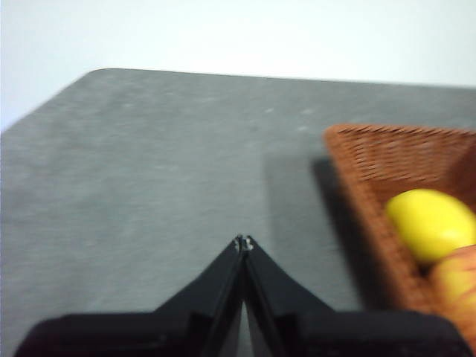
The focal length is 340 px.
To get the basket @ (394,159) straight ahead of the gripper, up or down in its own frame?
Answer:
down
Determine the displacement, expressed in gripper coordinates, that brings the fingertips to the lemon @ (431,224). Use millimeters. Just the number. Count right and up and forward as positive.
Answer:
140, -49, 112
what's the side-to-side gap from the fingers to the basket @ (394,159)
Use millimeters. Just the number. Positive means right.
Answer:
175
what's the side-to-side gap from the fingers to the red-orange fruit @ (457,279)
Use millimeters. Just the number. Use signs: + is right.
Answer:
125
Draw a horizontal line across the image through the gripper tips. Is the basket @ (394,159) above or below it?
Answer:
above
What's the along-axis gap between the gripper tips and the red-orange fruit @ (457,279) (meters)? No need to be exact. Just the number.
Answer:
0.05
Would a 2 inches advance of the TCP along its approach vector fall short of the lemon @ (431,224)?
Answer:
yes
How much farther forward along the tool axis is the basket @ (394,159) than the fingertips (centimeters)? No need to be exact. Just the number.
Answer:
26
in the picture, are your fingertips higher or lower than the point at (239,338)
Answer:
higher
